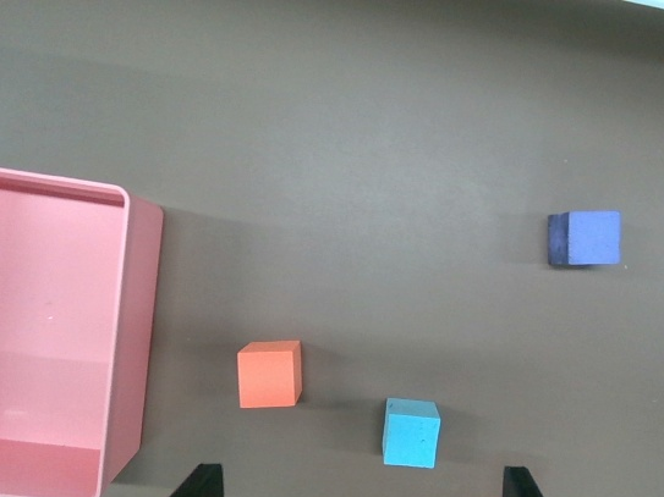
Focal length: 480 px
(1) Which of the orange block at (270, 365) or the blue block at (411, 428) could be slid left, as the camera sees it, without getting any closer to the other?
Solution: The orange block.
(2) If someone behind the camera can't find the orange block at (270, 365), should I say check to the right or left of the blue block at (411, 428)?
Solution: Left.
